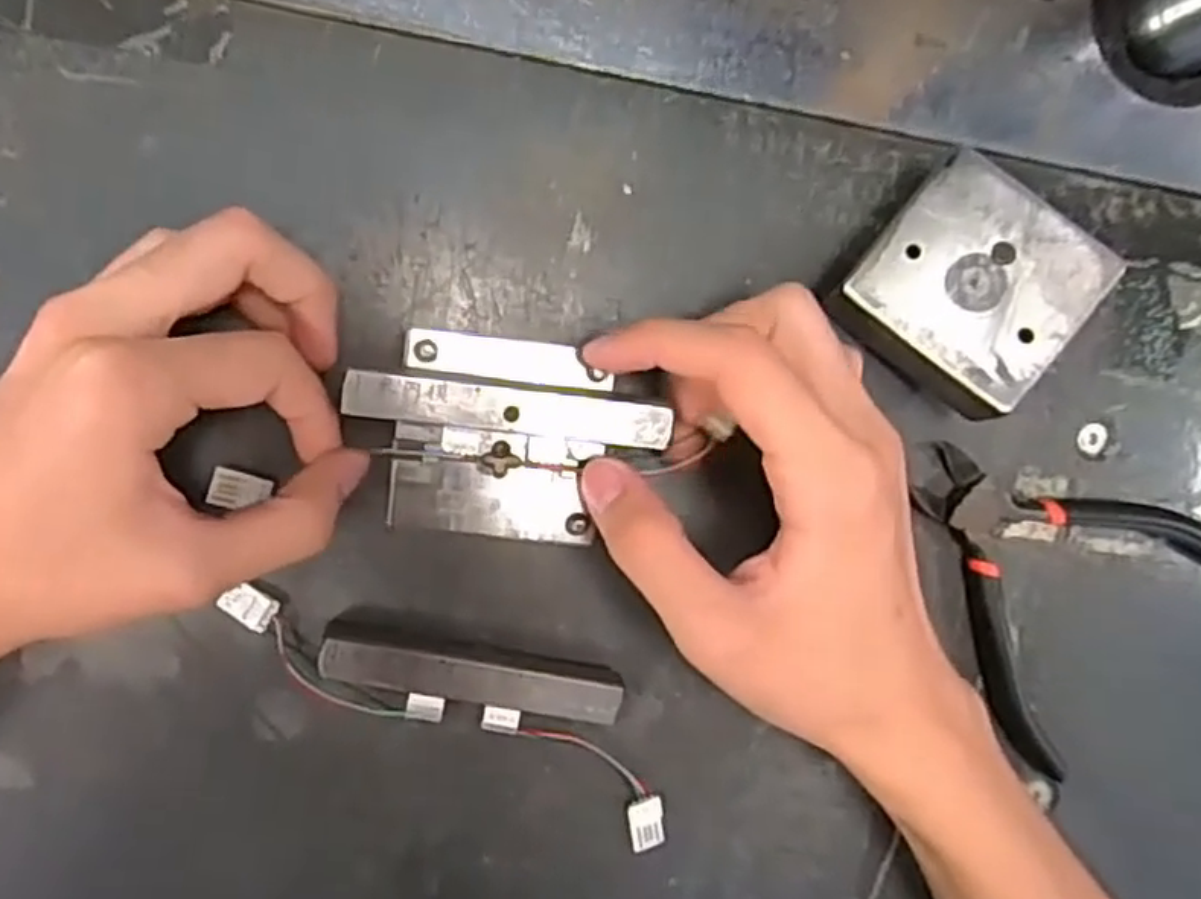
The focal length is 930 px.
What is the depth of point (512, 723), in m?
0.307
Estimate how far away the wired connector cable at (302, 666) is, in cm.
29.9
